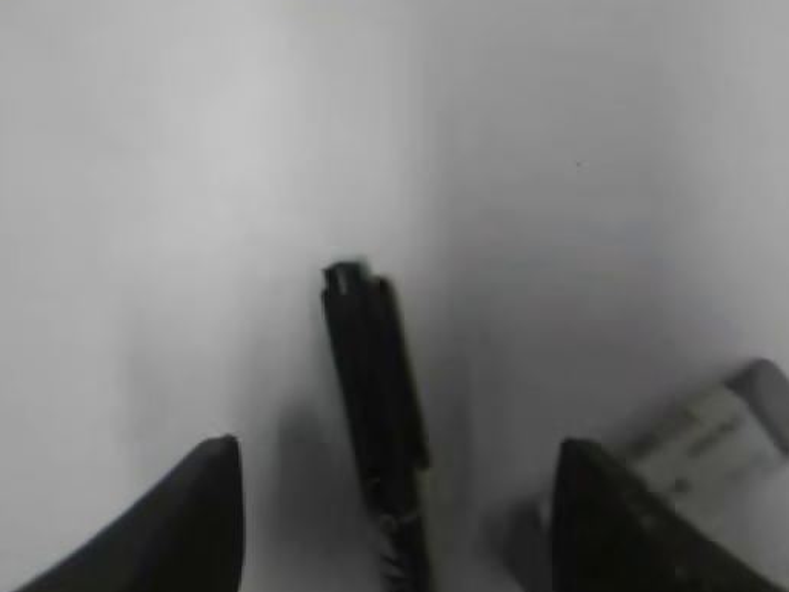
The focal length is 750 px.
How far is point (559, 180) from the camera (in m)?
0.149
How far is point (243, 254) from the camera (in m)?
0.151
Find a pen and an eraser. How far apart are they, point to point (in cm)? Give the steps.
Pen: at (385, 457), depth ≈ 15.0 cm
Eraser: at (712, 431), depth ≈ 15.2 cm
Gap in the image plane ≈ 6.6 cm
Depth gap = 15.2 - 15.0 = 0.2 cm
Straight-line distance = √(gap in the image plane² + depth gap²) = √(6.6² + 0.2²) = 6.6 cm
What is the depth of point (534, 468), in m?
0.157
